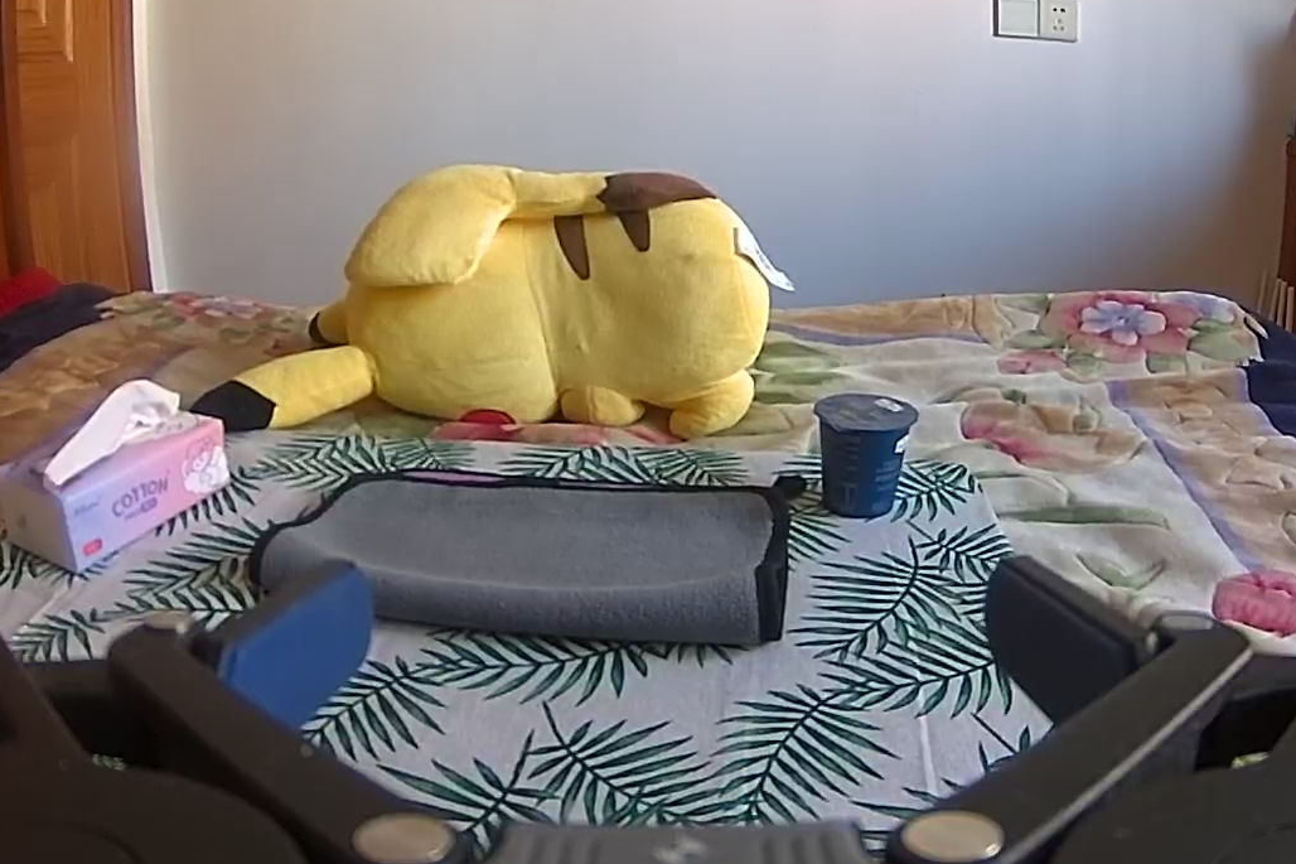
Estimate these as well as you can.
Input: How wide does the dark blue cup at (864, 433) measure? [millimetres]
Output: Roughly 53 mm
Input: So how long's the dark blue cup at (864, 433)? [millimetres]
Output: Roughly 82 mm
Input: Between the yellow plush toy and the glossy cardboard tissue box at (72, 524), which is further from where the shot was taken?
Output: The yellow plush toy
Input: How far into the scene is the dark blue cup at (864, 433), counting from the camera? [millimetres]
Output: Roughly 579 mm
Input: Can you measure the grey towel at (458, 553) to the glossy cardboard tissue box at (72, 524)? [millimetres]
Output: Roughly 247 mm
